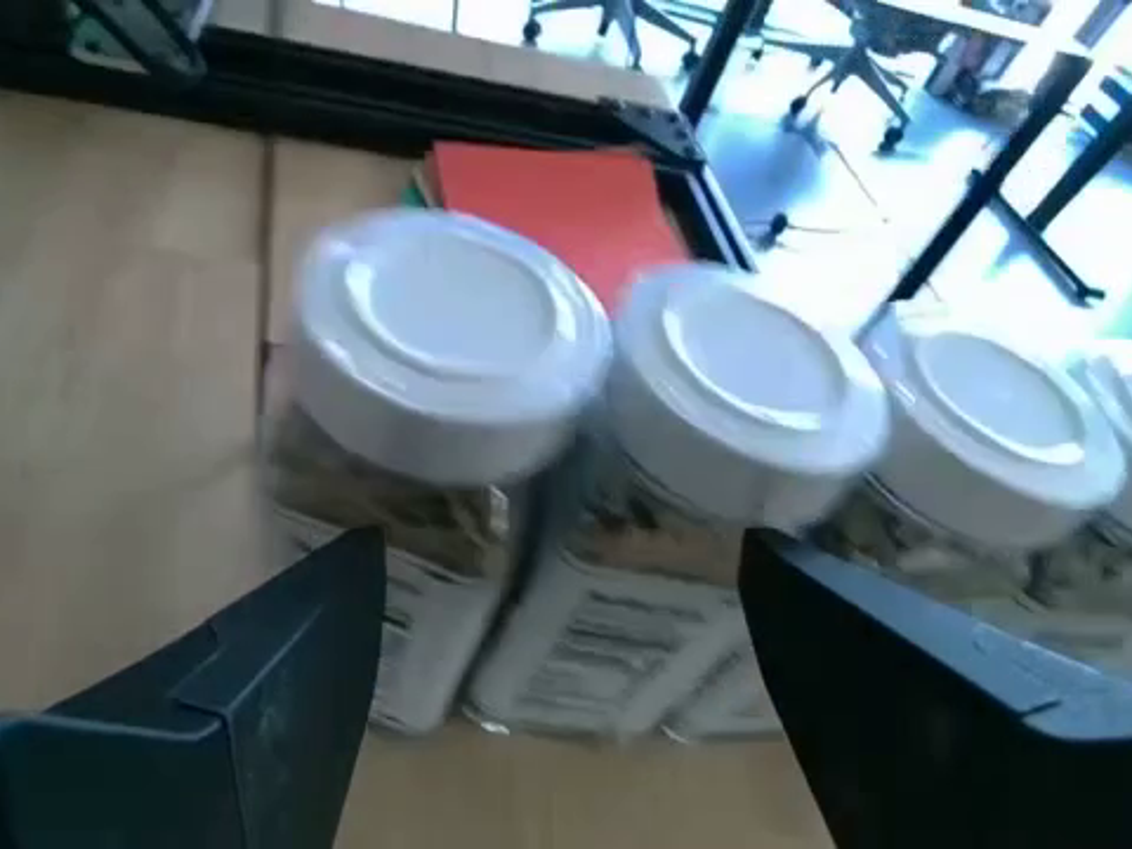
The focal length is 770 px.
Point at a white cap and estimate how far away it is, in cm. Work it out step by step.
Location: (451, 340)
Opposite edges: (299, 311), (596, 385)
Apparent size = √((596 - 299)² + (385 - 311)²) = 306 px
True size ≈ 4.1 cm
Depth = focal length · true size / apparent size = 770 · 4.1 / 306 = 10.3 cm
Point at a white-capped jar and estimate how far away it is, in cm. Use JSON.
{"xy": [741, 420], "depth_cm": 10.6}
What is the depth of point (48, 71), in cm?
37.1
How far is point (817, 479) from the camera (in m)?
0.106
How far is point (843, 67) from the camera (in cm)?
282.3
